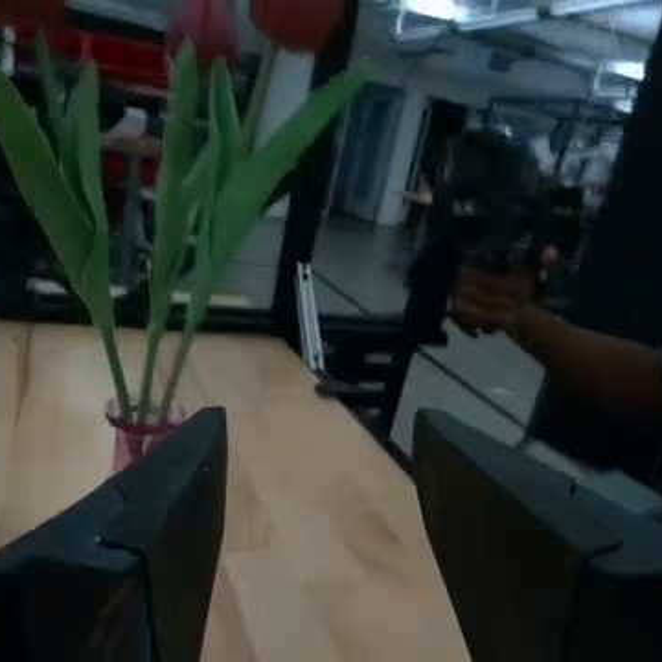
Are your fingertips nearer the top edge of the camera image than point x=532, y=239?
No.
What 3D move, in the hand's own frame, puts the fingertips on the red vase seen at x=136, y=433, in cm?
In the end effector's frame, the offset from the fingertips to the red vase seen at x=136, y=433 is 7 cm to the left, 7 cm down and 13 cm forward.
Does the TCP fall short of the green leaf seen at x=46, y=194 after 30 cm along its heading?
no
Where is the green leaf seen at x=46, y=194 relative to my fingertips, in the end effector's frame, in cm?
You'd move 9 cm to the left, 3 cm up and 12 cm forward.
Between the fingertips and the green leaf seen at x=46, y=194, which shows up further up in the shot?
The green leaf seen at x=46, y=194 is further up in the shot.
